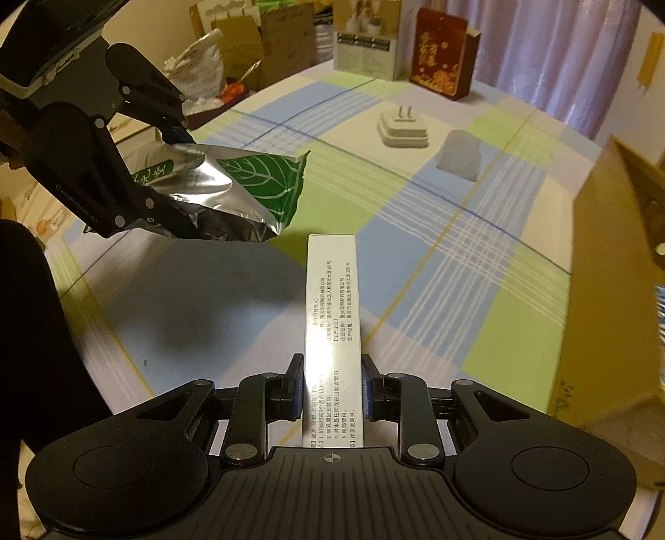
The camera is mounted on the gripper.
What's the range from the camera to the spot at pixel [146, 218]? (in millimetres) A rough figure will do.
162 mm

Need to know the nearer one: the spot at pixel [402, 299] or the spot at pixel [259, 452].
The spot at pixel [259, 452]

What's the distance between the spot at pixel [113, 66] and the spot at pixel [484, 246]? (in millimetres) A rough figure will do.
359 mm

Give me the range from the camera to the spot at pixel [141, 512]. (in millimetres) A rough figure will do.
34 mm

Depth to the spot at pixel [113, 66], please. (in millimetres) A rough figure will do.
129 mm

depth from camera for the spot at pixel [484, 246]
(in millimetres) A rough figure will do.
289 mm

